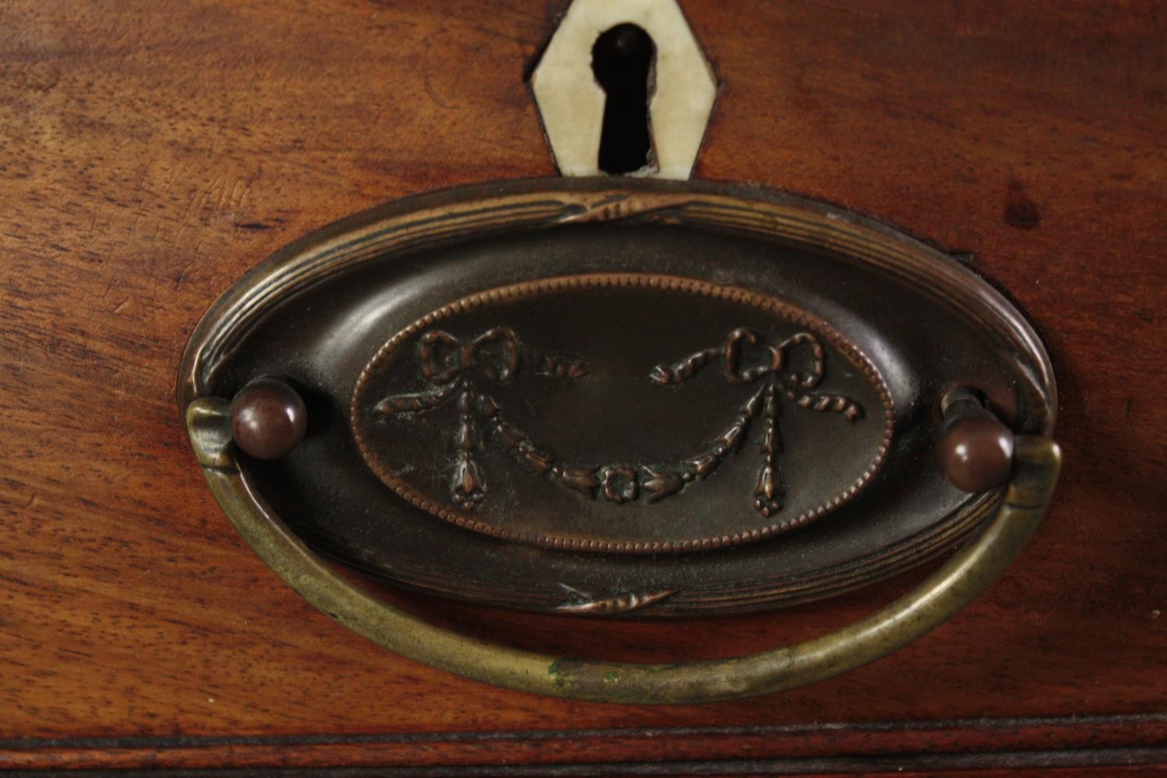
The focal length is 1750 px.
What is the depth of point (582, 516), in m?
0.205
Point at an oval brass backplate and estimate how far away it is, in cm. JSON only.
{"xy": [621, 390], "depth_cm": 19.6}
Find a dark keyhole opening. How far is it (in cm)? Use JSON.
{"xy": [625, 97], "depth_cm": 18.5}
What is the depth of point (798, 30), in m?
0.178
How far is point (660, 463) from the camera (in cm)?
20.2
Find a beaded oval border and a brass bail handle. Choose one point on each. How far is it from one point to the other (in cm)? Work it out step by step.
Beaded oval border: pixel (625, 282), depth ≈ 18.7 cm
Brass bail handle: pixel (642, 682), depth ≈ 20.3 cm
Offset in the image plane ≈ 4.6 cm
Depth offset = 20.3 − 18.7 = 1.6 cm
Total distance = √(offset in the image plane² + depth offset²) = √(4.6² + 1.6²) = 4.9 cm
